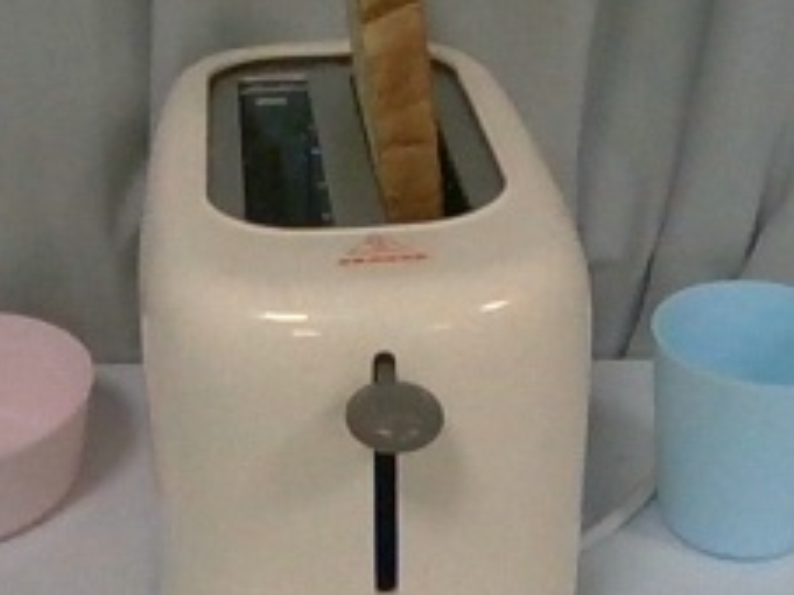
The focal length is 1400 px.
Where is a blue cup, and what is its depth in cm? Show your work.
Location: (764, 442)
Opposite edges: (762, 281), (762, 558)
Size in the image = 558 − 281 = 277 px
Actual size ≈ 10.4 cm
Depth = focal length × actual size / size in the image = 1400 × 10.4 / 277 = 52.6 cm
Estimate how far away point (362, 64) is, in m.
0.426
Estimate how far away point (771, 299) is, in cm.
52.5
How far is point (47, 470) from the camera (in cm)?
52.4
